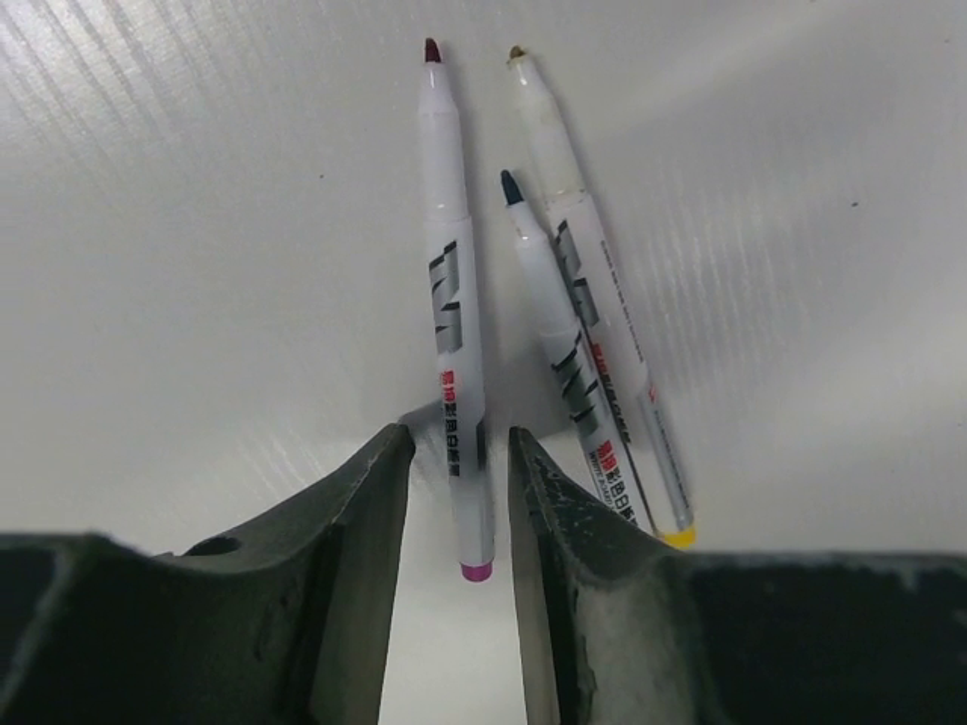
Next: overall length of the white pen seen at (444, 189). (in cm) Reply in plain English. The true length of the white pen seen at (444, 189), not its pixel size, is 13.4 centimetres.
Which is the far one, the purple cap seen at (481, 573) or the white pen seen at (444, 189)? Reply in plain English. Between the purple cap seen at (481, 573) and the white pen seen at (444, 189), the object deeper in the scene is the purple cap.
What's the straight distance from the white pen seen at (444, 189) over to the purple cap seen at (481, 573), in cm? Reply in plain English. The straight-line distance between the white pen seen at (444, 189) and the purple cap seen at (481, 573) is 10.4 centimetres.
